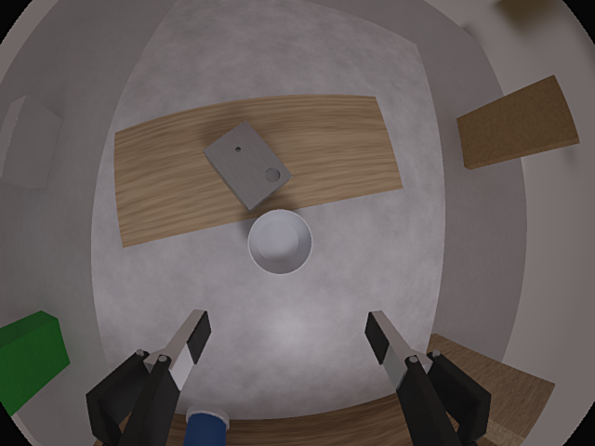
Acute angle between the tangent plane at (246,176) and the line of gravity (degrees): 90
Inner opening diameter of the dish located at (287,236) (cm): 9
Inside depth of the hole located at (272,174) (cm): 1
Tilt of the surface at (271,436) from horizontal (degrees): 90
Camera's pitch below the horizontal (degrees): 76
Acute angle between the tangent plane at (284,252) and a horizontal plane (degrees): 0
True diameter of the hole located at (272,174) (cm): 2
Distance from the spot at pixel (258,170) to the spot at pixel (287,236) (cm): 11
